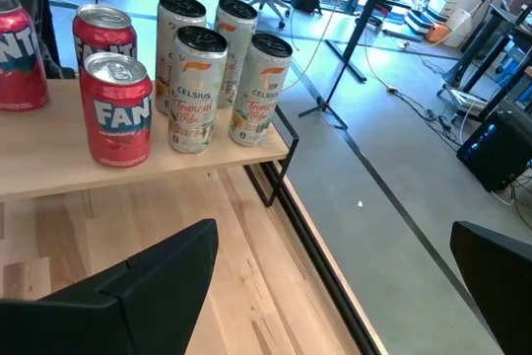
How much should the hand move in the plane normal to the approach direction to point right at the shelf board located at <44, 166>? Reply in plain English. In gripper coordinates, pointing the fingers straight at the shelf board located at <44, 166> calls for a shift of 30.8 cm to the left and 5.5 cm down.
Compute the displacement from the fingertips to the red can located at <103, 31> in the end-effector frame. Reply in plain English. Relative to the jaws and in their own frame, the red can located at <103, 31> is 24.8 cm to the left, 8.6 cm up and 29.8 cm forward.
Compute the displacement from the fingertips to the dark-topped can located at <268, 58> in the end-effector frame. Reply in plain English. Relative to the jaws and in their own frame, the dark-topped can located at <268, 58> is 6.5 cm to the left, 5.6 cm up and 31.9 cm forward.
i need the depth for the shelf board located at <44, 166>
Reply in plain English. The distance between the camera and the shelf board located at <44, 166> comes out to 35.1 cm.
